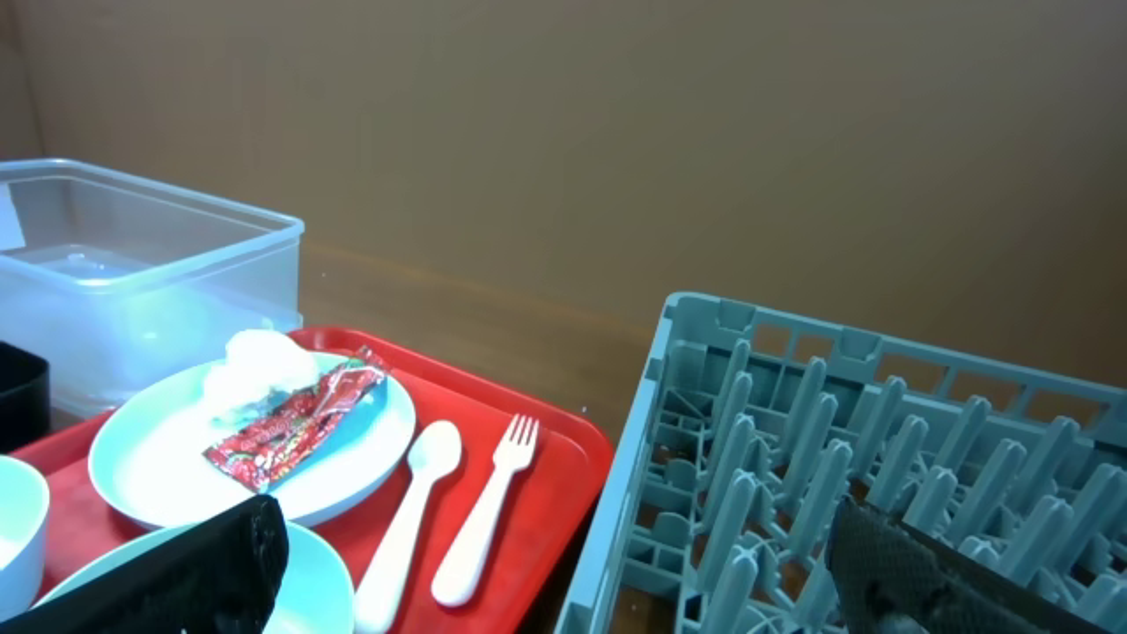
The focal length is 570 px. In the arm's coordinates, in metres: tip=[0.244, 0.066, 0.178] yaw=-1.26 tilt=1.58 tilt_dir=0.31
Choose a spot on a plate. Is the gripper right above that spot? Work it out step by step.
Plate: at (176, 449)
Spot straight below the gripper: below the picture
Error right in the picture ≈ -0.220 m
Error up in the picture ≈ 0.222 m
Picture right, in the arm's axes = (cos(yaw), sin(yaw)) = (cos(-1.26), sin(-1.26)) = (0.306, -0.952)
Picture up, in the arm's axes = (-sin(yaw), cos(yaw)) = (0.952, 0.306)
Move = error right × picture right + error up × picture up = -0.220 × (0.306, -0.952) + 0.222 × (0.952, 0.306) = (0.144, 0.277) m
Target = tip + move = (0.244, 0.066) + (0.144, 0.277) = (0.388, 0.343) m
Length of the move = √(0.144² + 0.277²) = 0.312 m
Lined up (within 0.02 m)? 0.312 ≥ 0.02, so no
